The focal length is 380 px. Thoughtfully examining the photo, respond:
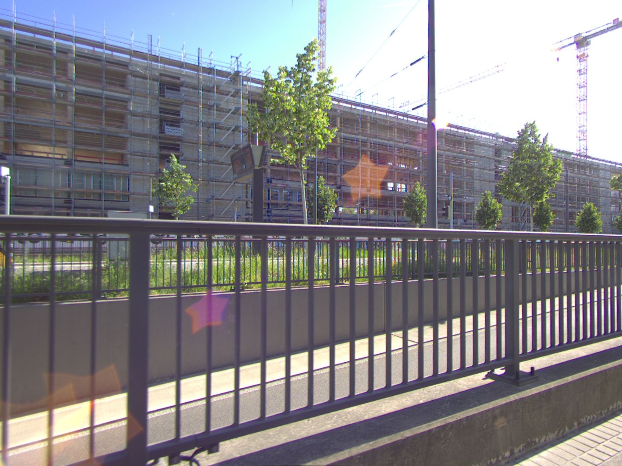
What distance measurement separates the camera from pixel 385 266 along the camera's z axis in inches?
83.7

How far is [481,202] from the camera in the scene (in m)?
39.1

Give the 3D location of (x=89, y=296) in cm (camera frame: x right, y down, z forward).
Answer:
(-362, 100, 618)

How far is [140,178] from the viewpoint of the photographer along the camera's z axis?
4091 centimetres

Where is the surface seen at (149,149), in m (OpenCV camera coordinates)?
(-17.61, -8.72, 41.47)

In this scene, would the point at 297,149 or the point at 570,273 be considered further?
the point at 297,149

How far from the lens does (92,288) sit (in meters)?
6.45

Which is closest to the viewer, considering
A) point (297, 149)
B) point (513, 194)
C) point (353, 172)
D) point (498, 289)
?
point (498, 289)

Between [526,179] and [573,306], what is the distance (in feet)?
43.8

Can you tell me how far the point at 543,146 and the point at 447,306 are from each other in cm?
845

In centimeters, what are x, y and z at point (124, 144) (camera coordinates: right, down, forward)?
(-2035, -928, 4144)

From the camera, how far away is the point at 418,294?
10.1m

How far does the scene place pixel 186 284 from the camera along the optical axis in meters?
7.09

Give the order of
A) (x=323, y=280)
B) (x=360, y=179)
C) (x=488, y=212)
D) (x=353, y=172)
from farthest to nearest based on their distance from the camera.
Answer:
(x=360, y=179) → (x=353, y=172) → (x=488, y=212) → (x=323, y=280)

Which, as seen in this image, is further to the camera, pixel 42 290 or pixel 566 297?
pixel 42 290

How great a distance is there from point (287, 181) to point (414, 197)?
70.1ft

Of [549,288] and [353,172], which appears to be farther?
[353,172]

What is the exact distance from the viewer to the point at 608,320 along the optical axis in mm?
3481

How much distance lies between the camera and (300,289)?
26.9 feet

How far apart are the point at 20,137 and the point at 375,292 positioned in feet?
127

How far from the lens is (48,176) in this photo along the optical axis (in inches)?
1440

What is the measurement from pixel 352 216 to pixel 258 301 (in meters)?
48.0

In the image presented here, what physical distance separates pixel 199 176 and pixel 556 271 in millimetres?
42422
